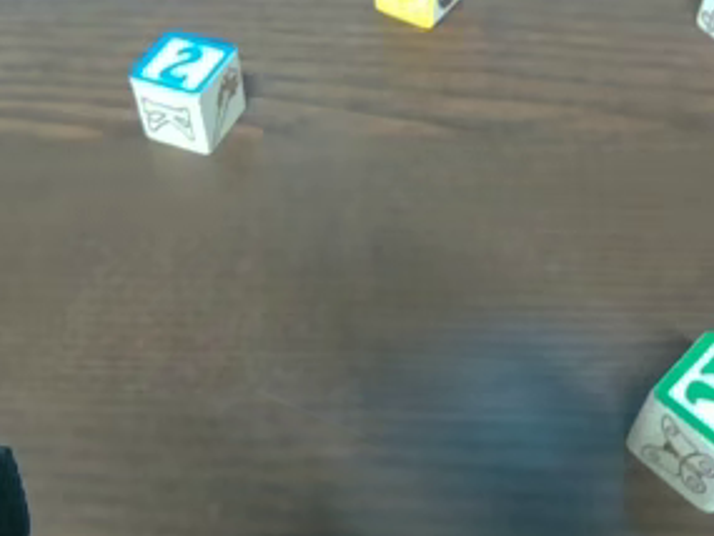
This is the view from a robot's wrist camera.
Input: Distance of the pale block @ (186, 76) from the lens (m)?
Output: 0.287 meters
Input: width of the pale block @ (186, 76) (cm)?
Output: 4.3 centimeters
